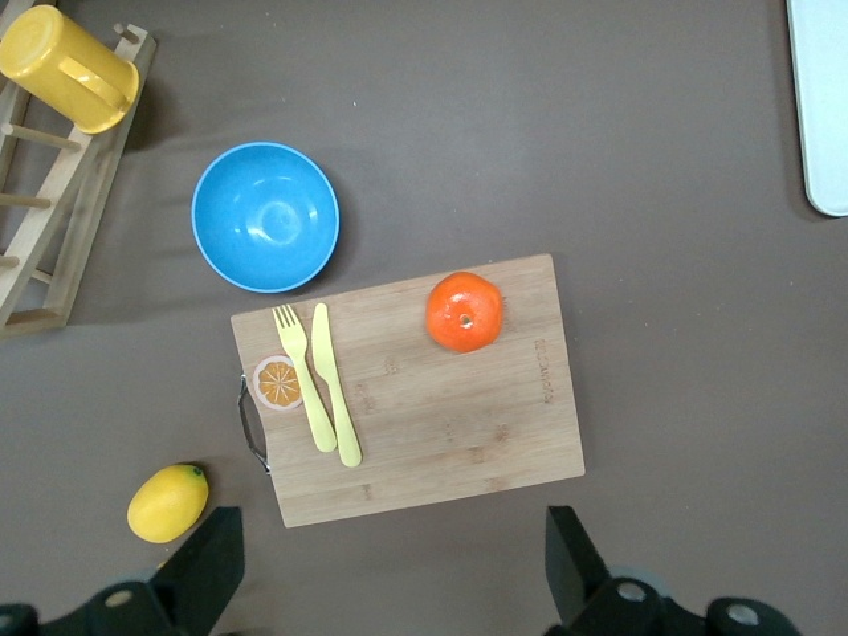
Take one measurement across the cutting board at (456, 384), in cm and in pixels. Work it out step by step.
True span ≈ 32.2 cm
Endpoints: (262, 420), (568, 364)
Span in pixels = √((568 − 262)² + (420 − 364)²) = 311 px
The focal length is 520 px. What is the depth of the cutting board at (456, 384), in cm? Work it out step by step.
Distance = focal length × true span / span in pixels = 520 × 32.2 / 311 = 53.8 cm
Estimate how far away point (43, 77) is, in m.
0.391
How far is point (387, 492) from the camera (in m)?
0.547
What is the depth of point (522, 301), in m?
0.514
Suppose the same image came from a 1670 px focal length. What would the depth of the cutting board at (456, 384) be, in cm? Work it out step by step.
Distance = focal length × true span / span in pixels = 1670 × 32.2 / 311 = 172.9 cm
